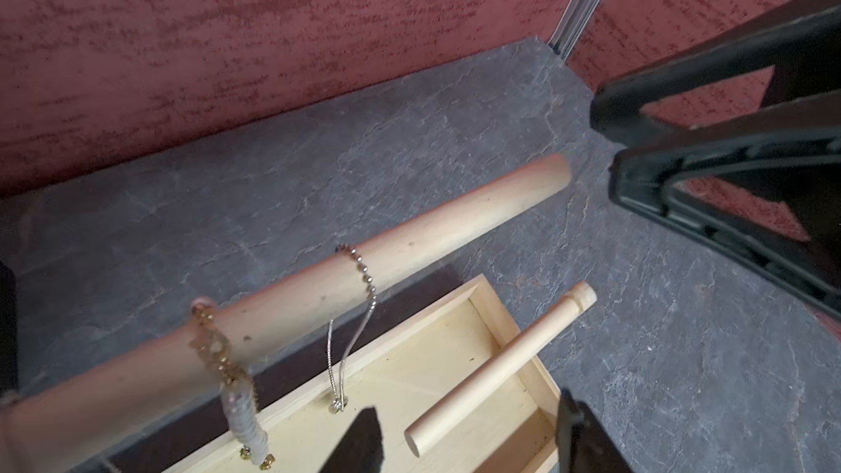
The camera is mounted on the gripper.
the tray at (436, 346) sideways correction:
3 cm left
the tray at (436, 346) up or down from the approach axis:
down
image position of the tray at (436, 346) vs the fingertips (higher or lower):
higher
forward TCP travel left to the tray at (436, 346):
22 cm
